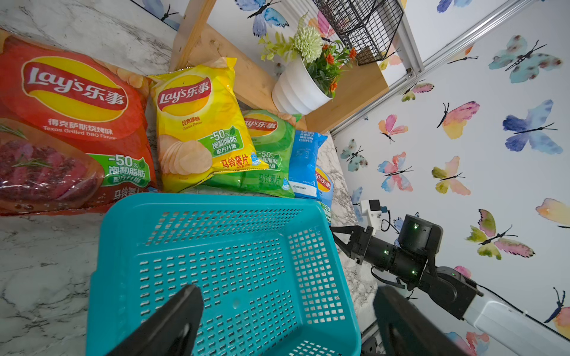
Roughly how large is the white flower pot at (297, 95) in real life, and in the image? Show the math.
True size ≈ 10.6 cm
Edges: (276, 106), (312, 79)
Size in pixels = √((312 − 276)² + (106 − 79)²) = 45 px
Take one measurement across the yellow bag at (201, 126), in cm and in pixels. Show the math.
True size ≈ 17.0 cm
Edges: (186, 68), (214, 173)
Size in pixels = √((214 − 186)² + (173 − 68)²) = 109 px
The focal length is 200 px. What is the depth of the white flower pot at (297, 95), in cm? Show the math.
Distance from the camera = focal length × true size / size in pixels = 200 × 10.6 / 45 = 47.1 cm
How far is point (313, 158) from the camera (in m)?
0.435
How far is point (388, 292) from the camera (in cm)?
8.5
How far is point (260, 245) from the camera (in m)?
0.398
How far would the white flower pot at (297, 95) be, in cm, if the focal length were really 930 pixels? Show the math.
Distance from the camera = focal length × true size / size in pixels = 930 × 10.6 / 45 = 219.1 cm
